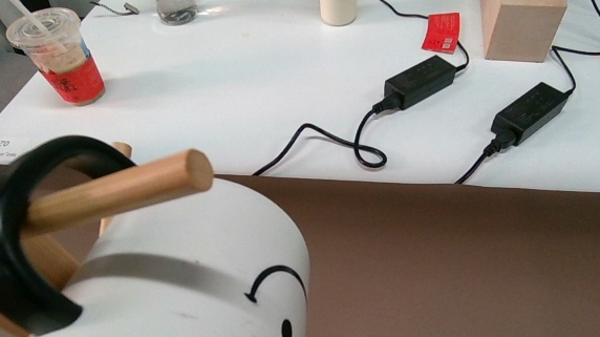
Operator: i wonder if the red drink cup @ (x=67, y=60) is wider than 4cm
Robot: Yes
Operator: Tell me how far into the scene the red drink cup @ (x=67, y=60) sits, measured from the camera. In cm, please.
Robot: Its depth is about 59.5cm.
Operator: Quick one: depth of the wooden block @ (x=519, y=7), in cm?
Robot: Maybe 60.4cm.
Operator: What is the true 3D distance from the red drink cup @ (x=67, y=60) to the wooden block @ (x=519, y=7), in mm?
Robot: Around 677mm.
